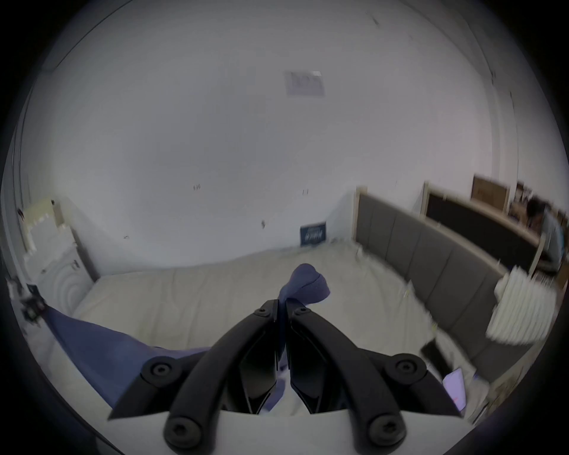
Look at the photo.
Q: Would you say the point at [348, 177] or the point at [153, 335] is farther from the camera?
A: point at [348, 177]
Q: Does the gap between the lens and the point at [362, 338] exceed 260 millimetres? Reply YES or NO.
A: YES
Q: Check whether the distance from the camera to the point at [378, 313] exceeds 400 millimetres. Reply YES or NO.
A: YES
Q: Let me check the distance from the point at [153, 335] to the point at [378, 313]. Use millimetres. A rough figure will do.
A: 914
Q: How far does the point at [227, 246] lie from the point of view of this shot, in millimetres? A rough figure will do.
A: 984
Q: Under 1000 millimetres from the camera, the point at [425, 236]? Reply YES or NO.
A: YES
